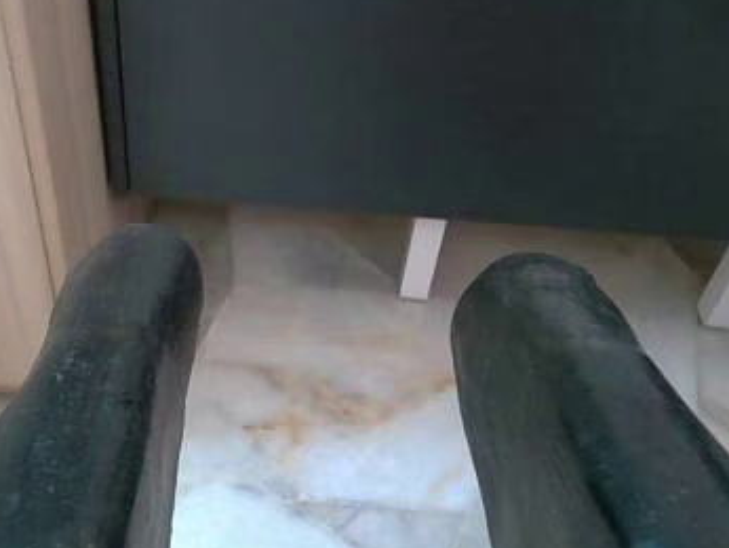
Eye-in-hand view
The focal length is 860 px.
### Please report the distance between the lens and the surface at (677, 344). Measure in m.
1.150 m

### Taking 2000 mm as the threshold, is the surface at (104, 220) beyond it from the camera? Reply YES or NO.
NO

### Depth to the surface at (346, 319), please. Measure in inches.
43.6 in

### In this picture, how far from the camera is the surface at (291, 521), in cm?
88.8 cm

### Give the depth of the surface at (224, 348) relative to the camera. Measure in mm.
1043 mm

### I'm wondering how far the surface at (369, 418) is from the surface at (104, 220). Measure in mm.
380 mm

